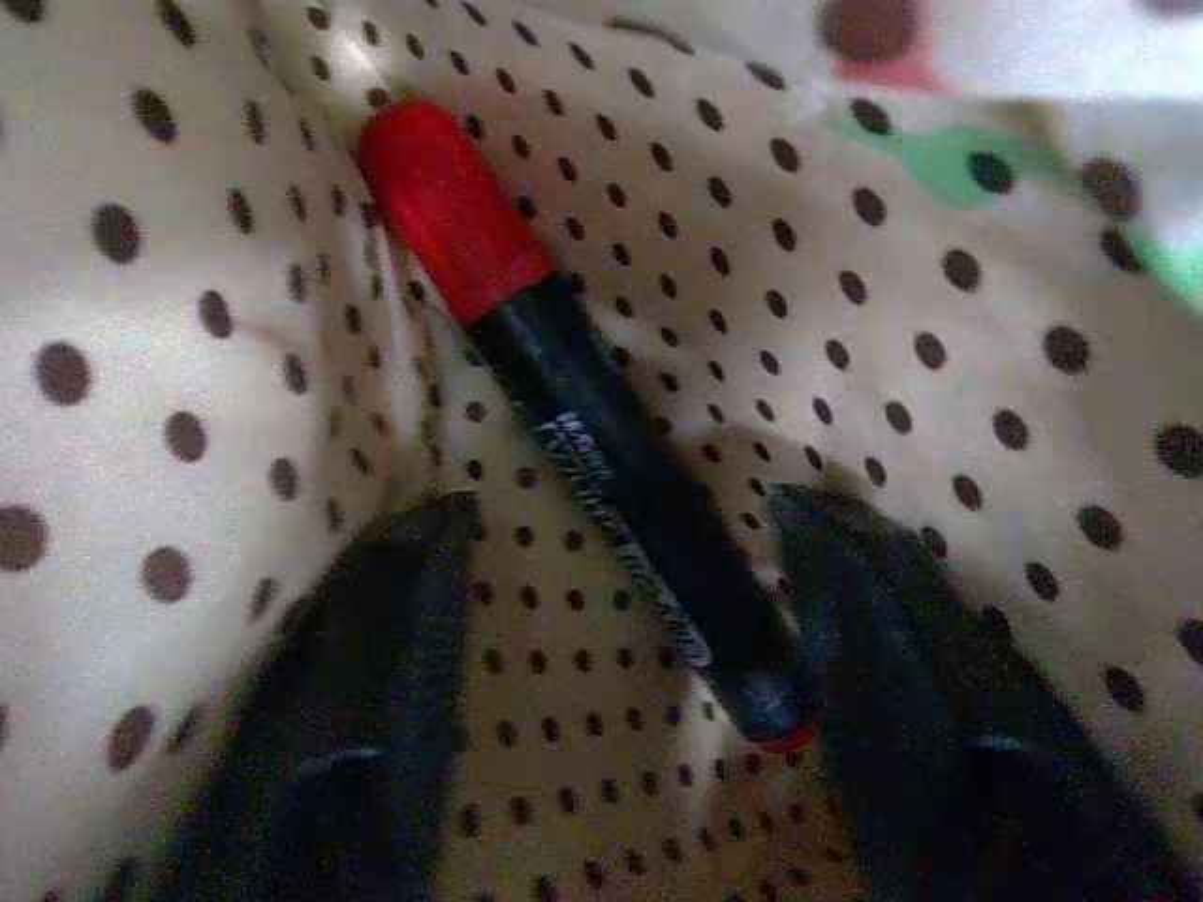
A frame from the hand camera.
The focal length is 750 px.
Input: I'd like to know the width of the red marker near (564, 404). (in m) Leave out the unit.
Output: 0.016
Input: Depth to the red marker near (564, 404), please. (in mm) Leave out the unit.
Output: 109
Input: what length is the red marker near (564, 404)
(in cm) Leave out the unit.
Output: 11.2
